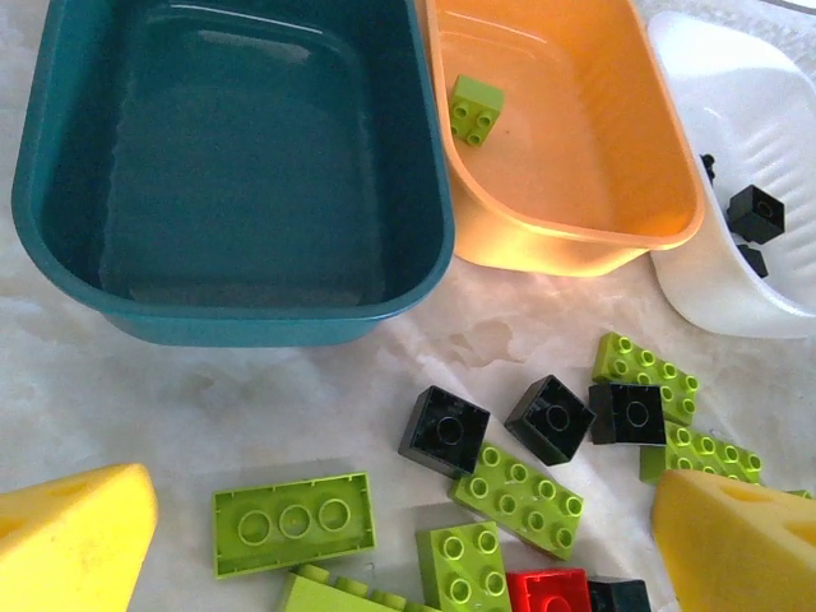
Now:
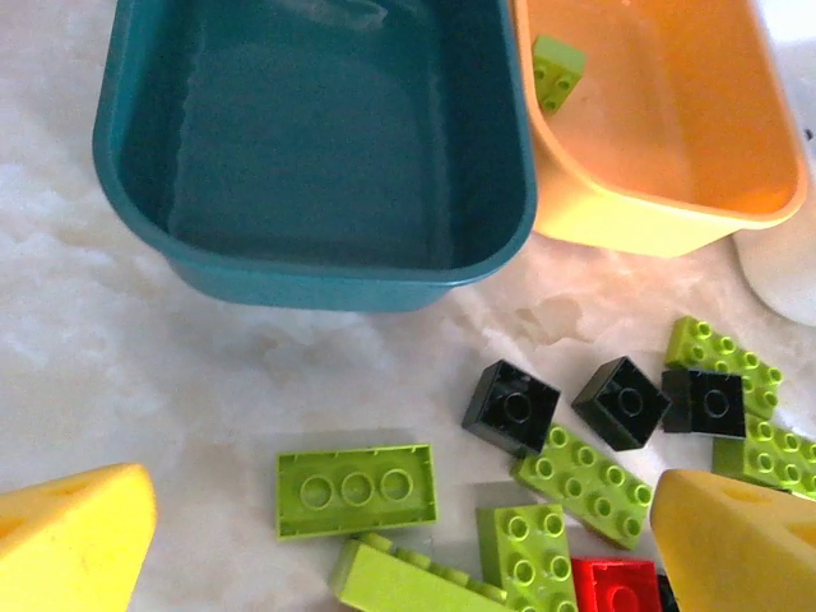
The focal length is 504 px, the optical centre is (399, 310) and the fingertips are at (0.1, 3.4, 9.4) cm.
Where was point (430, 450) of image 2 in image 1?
[366, 478]
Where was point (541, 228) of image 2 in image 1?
[469, 257]
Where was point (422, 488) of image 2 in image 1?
[360, 516]
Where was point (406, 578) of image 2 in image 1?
[343, 606]
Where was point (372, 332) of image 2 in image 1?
[309, 365]
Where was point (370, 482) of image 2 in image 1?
[308, 514]
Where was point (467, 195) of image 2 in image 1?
[395, 230]
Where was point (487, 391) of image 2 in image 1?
[419, 417]
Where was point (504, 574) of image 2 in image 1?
[442, 594]
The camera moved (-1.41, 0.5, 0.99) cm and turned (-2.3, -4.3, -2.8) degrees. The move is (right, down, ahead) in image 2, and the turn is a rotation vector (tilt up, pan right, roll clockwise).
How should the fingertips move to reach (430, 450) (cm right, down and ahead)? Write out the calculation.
Match in image 1: (366, 478)
Lens distortion: small
Corrected for the turn = (366, 478) rotated by (2.3, 4.3, 2.8) degrees = (396, 455)
Disparity in x = 396 - 430 = -34 px
Pixels from centre = 396 - 399 = -3 px
Depth = (focal length * move right - pixels from centre * move ahead) / disparity = (504 * (-1.41) - (-3) * 0.99) / (-34) = (-710.64 - (-2.97)) / (-34) = -707.67 / (-34) = 20.8 cm
Right of the camera = (x - centre x) * depth / focal length = (430 - 399) * 20.8 / 504 = 1.3 cm
Down from the camera = (y - centre y) * depth / focal length = (450 - 310) * 20.8 / 504 = 5.8 cm
Offset = (right, down, depth) - fingertips = (1.3, 5.8, 20.8) - (0.1, 3.4, 9.4) = (1.2, 2.4, 11.4) cm
Between the fingers? no
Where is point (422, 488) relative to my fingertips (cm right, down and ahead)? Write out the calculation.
Match in image 1: (360, 516)
Lens distortion: small
Corrected for the turn = (360, 516) rotated by (2.3, 4.3, 2.8) degrees = (389, 491)
Disparity in x = 389 - 422 = -33 px
Pixels from centre = 389 - 399 = -10 px
Depth = (focal length * move right - pixels from centre * move ahead) / disparity = (504 * (-1.41) - (-10) * 0.99) / (-33) = (-710.64 - (-9.9)) / (-33) = -700.74 / (-33) = 21.2 cm
Right of the camera = (x - centre x) * depth / focal length = (422 - 399) * 21.2 / 504 = 1.0 cm
Down from the camera = (y - centre y) * depth / focal length = (488 - 310) * 21.2 / 504 = 7.5 cm
Offset = (right, down, depth) - fingertips = (1.0, 7.5, 21.2) - (0.1, 3.4, 9.4) = (0.9, 4.1, 11.8) cm
Between the fingers? no
